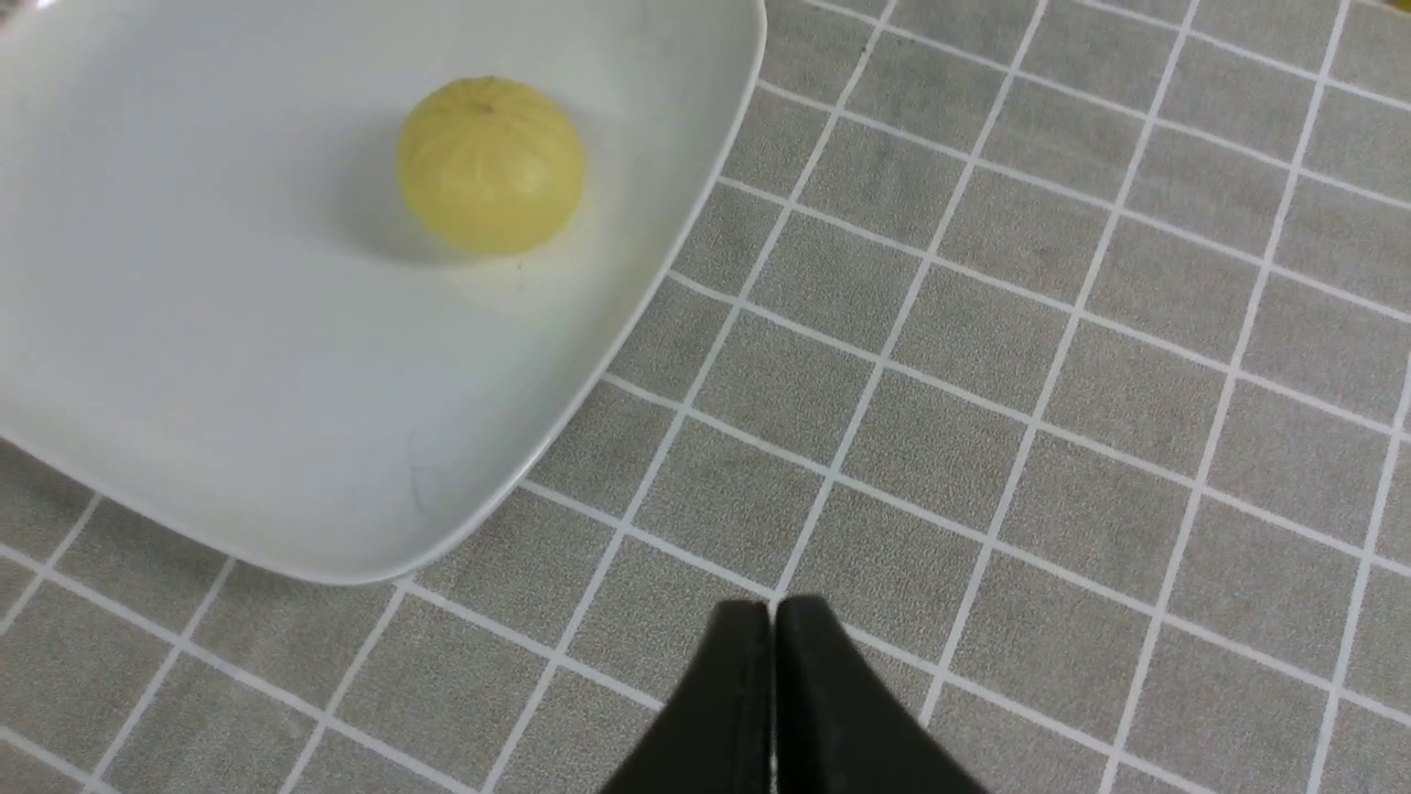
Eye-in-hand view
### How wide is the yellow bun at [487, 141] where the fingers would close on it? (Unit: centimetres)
5 centimetres

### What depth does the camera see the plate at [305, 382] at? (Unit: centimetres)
30 centimetres

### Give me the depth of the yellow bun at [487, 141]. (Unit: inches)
11 inches

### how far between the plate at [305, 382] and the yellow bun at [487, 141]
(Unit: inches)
4 inches

